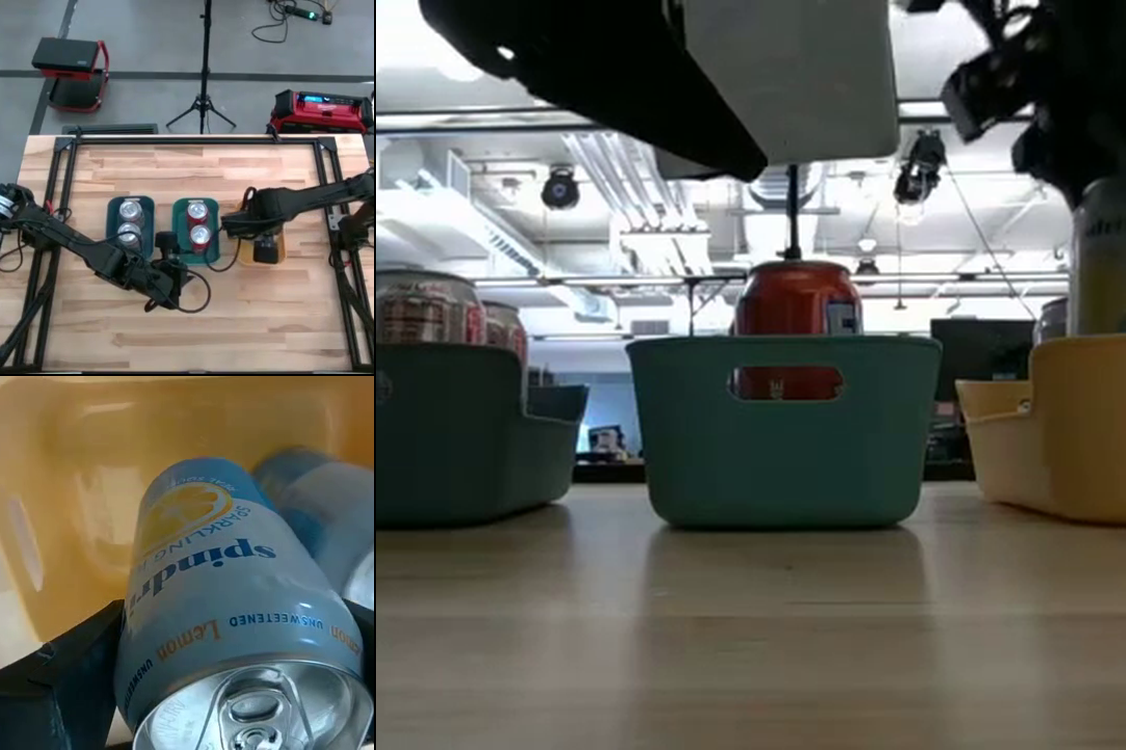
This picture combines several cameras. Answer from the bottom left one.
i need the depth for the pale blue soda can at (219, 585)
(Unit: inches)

Approximately 2.9 in.

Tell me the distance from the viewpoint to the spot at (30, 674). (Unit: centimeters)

Somewhere near 6.3 cm.

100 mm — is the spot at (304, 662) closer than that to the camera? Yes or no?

yes

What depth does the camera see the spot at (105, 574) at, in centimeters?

Somewhere near 24.1 cm.

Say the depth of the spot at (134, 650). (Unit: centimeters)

Approximately 7.5 cm.

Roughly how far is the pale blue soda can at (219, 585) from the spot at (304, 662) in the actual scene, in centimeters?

Close to 2.3 cm.

